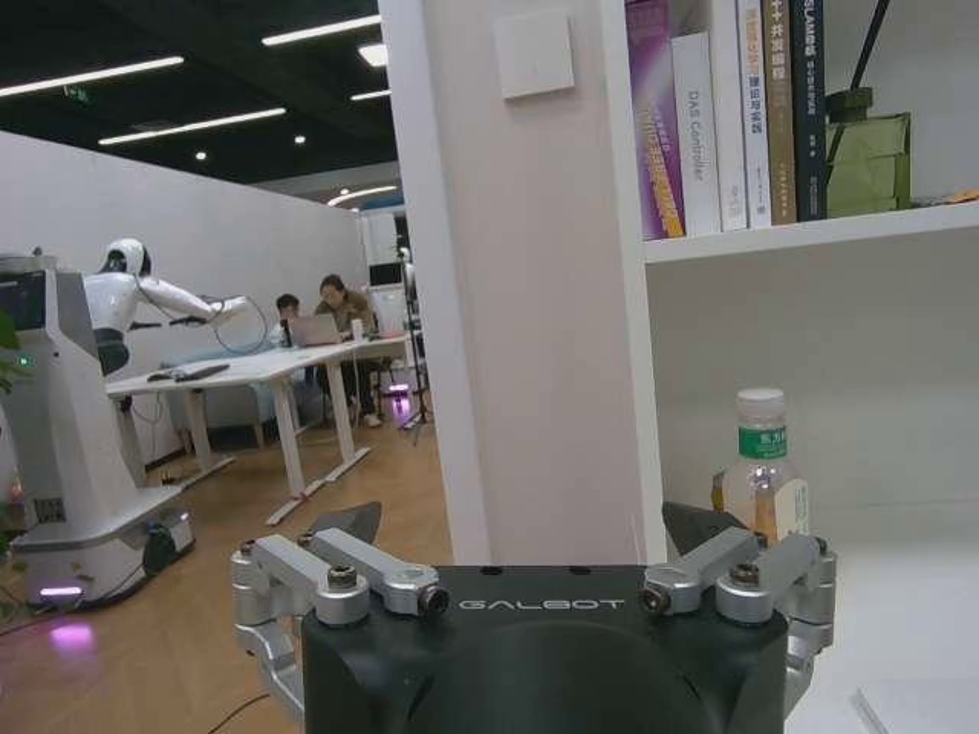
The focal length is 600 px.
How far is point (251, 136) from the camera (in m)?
6.18
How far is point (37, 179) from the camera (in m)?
3.58
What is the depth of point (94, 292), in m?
2.51
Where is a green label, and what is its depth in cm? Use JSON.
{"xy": [756, 444], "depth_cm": 52.5}
